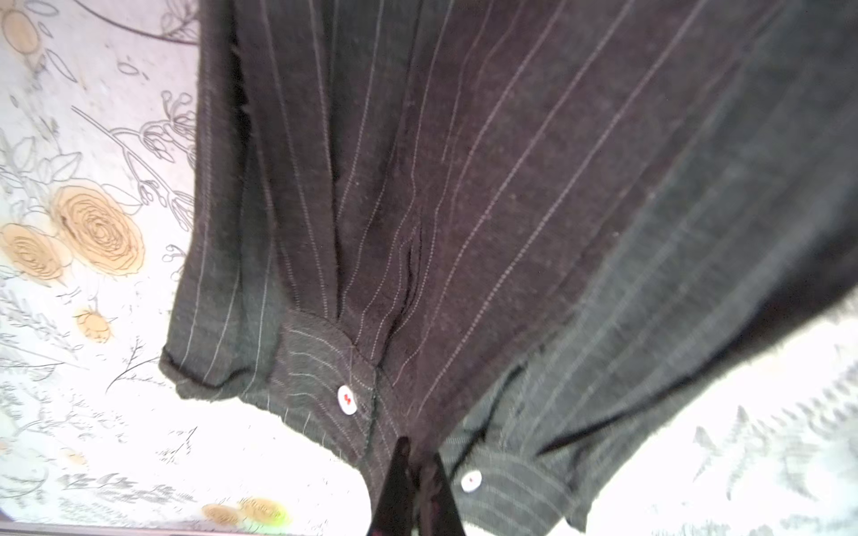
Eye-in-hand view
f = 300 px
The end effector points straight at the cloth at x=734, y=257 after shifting 3.8 inches right and 2.1 inches up.
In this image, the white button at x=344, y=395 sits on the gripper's left.
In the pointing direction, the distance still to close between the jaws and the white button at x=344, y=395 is 1.7 inches.
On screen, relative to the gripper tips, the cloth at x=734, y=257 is higher.
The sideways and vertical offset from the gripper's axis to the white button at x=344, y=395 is 1.3 inches left and 0.8 inches down.
